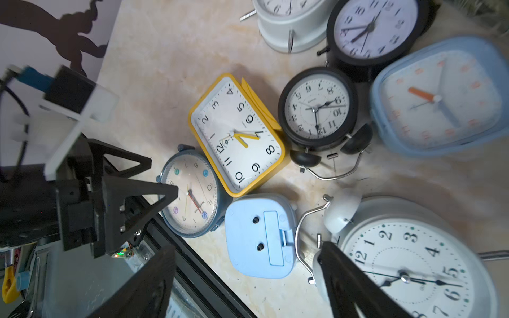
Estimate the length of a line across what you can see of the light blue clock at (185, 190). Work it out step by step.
Physical size ≈ 12.6 cm
Edge pixels: (167, 161), (211, 230)
Size in pixels = √((211 − 167)² + (230 − 161)²) = 82 px
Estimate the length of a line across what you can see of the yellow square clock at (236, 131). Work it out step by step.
Physical size ≈ 11.0 cm
Edge pixels: (204, 152), (269, 112)
Size in pixels = √((269 − 204)² + (152 − 112)²) = 76 px
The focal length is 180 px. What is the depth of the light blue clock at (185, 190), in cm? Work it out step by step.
Depth = focal length × physical size ÷ size in pixels = 180 × 12.6 ÷ 82 = 27.7 cm
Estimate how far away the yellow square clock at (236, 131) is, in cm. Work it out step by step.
Depth = focal length × physical size ÷ size in pixels = 180 × 11.0 ÷ 76 = 26.1 cm
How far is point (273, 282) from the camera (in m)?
0.250
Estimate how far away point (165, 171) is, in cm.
29.5
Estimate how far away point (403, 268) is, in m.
0.158
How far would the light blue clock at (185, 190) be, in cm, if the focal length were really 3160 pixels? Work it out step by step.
Depth = focal length × physical size ÷ size in pixels = 3160 × 12.6 ÷ 82 = 485.6 cm
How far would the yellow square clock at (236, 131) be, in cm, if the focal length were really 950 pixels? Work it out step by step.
Depth = focal length × physical size ÷ size in pixels = 950 × 11.0 ÷ 76 = 137.5 cm
